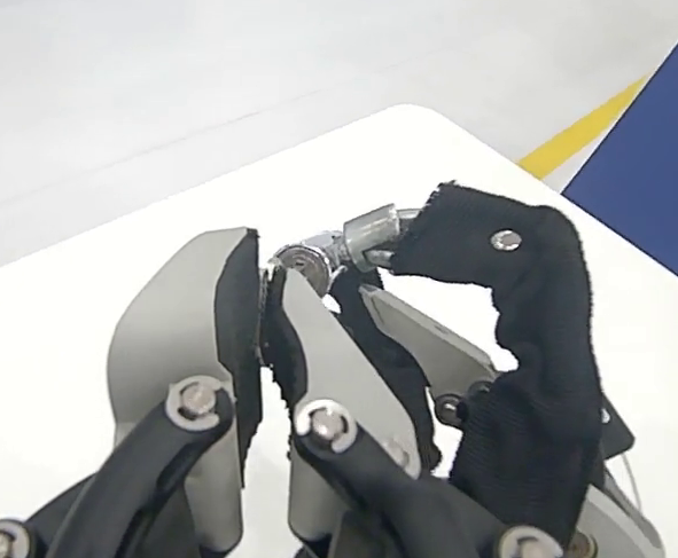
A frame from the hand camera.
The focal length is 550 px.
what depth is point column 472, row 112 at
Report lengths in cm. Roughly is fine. 211 cm.
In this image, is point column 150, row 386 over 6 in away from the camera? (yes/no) No.
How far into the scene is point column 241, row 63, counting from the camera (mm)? 1860 mm.
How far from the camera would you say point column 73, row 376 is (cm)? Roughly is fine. 33 cm.
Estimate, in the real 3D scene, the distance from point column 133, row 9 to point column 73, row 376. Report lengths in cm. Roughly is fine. 196 cm.
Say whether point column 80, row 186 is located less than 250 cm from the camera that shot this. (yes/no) Yes.
